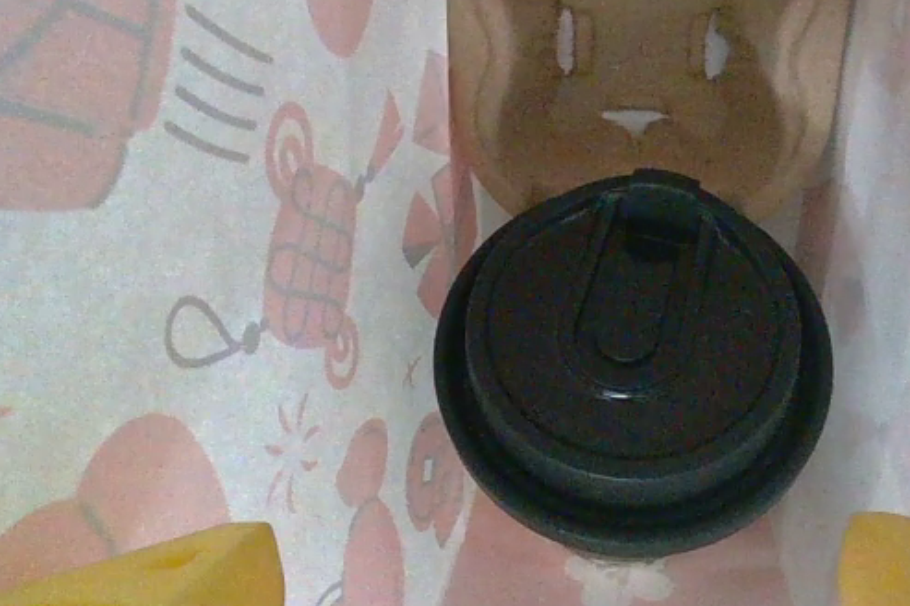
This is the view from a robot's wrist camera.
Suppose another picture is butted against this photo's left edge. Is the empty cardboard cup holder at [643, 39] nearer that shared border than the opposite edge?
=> no
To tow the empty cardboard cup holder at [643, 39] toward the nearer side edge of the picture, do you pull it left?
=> no
